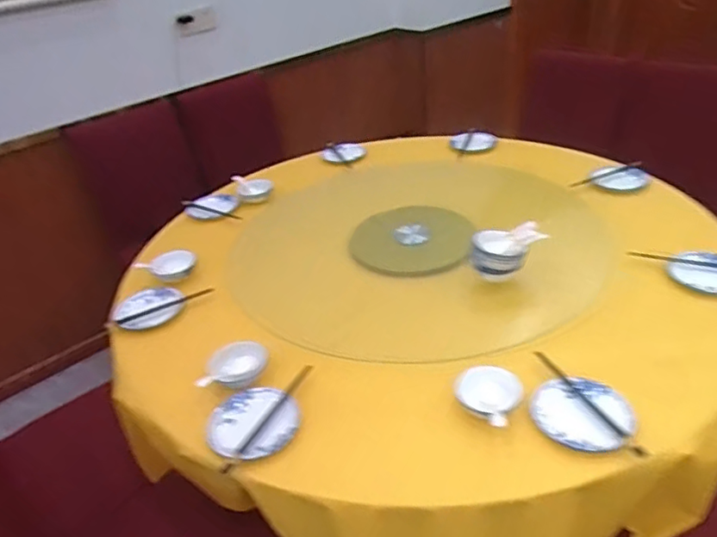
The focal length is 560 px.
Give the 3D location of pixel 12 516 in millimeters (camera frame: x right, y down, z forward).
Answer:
(-627, 450, 1021)

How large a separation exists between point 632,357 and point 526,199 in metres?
0.815

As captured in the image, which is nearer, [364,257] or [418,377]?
[418,377]

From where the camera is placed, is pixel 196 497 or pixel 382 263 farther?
pixel 382 263

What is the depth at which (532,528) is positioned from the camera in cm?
87.5

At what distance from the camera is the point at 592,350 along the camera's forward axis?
1090 millimetres

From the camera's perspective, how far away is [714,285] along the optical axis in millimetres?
1186

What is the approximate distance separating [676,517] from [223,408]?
840 mm

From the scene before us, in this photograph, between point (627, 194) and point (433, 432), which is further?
point (627, 194)

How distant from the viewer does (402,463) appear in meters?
0.967

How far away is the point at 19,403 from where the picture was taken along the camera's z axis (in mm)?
2206

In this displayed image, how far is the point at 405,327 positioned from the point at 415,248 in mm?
226

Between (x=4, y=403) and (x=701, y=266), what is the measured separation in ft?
7.881

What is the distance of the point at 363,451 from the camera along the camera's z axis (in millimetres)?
981

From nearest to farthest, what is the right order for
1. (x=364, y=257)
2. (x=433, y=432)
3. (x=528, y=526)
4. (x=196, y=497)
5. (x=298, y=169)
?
(x=528, y=526) < (x=433, y=432) < (x=196, y=497) < (x=364, y=257) < (x=298, y=169)

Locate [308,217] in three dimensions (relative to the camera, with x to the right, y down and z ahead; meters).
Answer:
(-0.140, -0.142, 1.560)

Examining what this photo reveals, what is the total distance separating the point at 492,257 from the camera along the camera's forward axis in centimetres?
121.0

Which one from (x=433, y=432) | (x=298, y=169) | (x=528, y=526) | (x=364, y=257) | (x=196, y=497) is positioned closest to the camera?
(x=528, y=526)

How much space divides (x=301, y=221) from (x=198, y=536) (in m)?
0.810

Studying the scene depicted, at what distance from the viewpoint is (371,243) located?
1455mm

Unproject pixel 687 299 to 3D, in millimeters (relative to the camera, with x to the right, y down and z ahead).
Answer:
(688, 64, 1179)

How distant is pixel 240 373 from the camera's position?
42.69 inches

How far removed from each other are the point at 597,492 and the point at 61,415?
1.295m
